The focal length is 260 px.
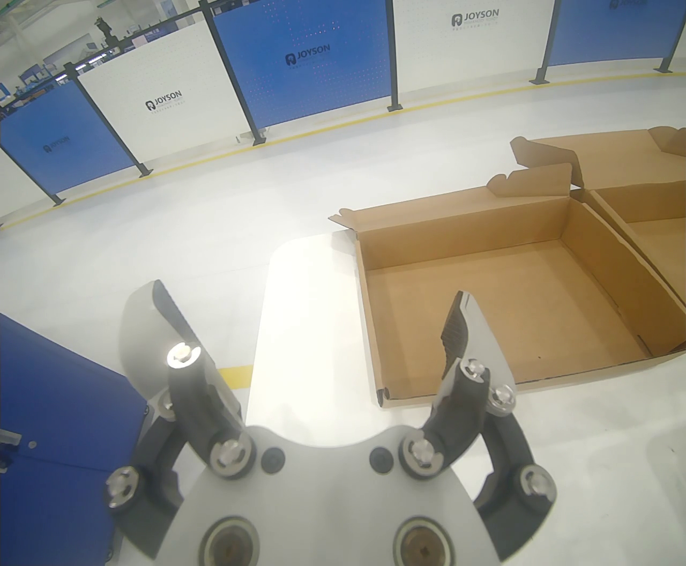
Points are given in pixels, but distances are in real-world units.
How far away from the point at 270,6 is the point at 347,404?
10.277ft

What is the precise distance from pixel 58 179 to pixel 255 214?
3.448 m

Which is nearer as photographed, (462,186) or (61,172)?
(462,186)

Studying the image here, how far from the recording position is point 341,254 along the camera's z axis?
0.465 metres

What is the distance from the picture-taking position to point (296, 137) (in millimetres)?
2827

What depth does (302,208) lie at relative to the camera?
6.241ft

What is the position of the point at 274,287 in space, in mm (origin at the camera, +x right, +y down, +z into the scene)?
(-101, 7, 441)

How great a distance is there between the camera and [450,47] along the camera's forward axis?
2.300 m

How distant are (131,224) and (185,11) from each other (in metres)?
2.024

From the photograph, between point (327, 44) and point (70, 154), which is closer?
point (327, 44)

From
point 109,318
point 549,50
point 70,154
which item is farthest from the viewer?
point 70,154

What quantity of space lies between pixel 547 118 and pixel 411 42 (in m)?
1.404

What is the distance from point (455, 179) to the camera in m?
1.717

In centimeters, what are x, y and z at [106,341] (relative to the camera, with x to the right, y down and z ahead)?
(-135.0, 35.2, 145.9)

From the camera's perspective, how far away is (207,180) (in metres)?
2.604

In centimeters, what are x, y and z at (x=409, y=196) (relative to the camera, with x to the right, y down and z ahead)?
(50.7, -57.1, 170.1)

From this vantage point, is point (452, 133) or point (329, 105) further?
point (329, 105)

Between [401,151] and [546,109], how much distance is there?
1.384 metres

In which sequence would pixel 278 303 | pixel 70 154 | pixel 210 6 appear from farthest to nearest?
pixel 70 154, pixel 210 6, pixel 278 303

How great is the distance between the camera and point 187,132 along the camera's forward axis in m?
2.940

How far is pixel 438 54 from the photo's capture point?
2.354 m

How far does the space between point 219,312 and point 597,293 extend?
1.508 m

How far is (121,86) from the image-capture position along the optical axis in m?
2.486
